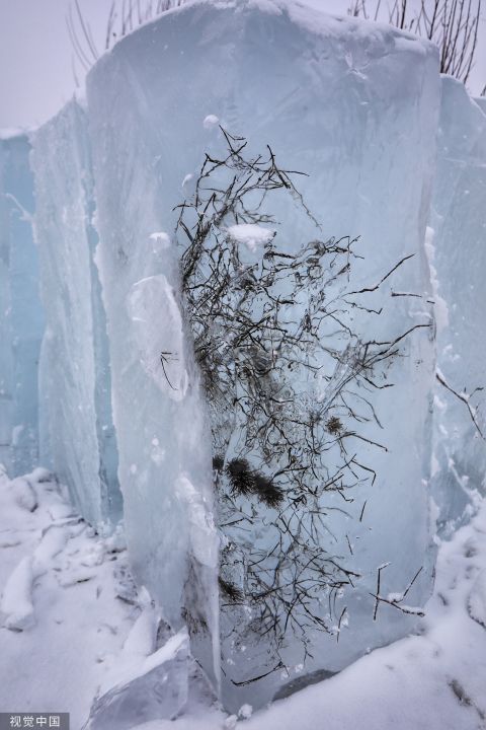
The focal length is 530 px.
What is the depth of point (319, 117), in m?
0.96
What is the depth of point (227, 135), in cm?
92.0
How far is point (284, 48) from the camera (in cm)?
91.5
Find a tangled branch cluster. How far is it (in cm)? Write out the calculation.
Location: (278, 389)
Opposite edges: (242, 138), (307, 649)
Size in pixels = sqrt((307 - 242)**2 + (649 - 138)**2) = 515 px
Physical size ~ 99.8 cm
Depth = focal length * physical size / size in pixels = 530 * 99.8 / 515 = 102.7 cm
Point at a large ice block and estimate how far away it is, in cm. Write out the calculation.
Location: (72, 322)
Opposite edges: (60, 113), (93, 523)
Size in pixels = sqrt((93 - 60)**2 + (523 - 113)**2) = 411 px
Physical size ~ 128.4 cm
Depth = focal length * physical size / size in pixels = 530 * 128.4 / 411 = 165.6 cm
